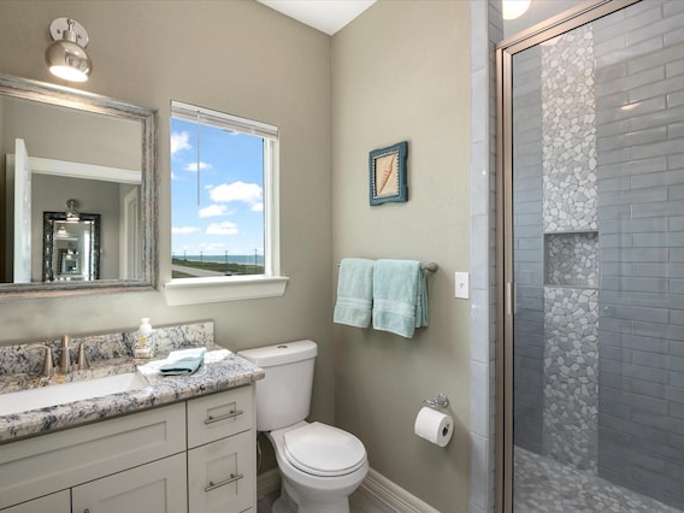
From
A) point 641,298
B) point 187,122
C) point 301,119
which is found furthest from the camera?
point 301,119

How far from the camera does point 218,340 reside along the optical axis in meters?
1.97

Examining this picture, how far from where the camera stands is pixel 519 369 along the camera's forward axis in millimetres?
1605

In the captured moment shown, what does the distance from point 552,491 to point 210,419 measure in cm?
137

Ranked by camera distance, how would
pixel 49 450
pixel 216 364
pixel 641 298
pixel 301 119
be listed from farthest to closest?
pixel 301 119 > pixel 216 364 > pixel 641 298 > pixel 49 450

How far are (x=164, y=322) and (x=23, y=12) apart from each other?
4.41 feet

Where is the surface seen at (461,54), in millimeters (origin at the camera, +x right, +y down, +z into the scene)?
(523, -882, 1702)

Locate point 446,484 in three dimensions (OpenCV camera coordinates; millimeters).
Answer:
(476, 1044, 1781)

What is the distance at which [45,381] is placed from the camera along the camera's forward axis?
1.38 meters

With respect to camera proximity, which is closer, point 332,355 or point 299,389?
point 299,389

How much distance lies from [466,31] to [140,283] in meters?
1.81

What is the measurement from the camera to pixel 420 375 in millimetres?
1898

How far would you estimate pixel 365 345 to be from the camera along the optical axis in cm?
220

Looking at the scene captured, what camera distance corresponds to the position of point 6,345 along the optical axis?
1440 mm

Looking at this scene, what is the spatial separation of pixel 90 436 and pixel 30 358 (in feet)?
1.78

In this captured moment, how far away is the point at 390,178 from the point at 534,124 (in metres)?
0.69

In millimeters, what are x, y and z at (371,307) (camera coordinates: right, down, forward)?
(151, 264, 2001)

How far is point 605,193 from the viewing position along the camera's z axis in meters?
1.39

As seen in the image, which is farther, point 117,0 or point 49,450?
point 117,0

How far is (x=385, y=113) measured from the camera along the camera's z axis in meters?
2.06

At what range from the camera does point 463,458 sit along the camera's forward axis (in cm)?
172

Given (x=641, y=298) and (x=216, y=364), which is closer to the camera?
(x=641, y=298)

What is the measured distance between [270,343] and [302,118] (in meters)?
1.32
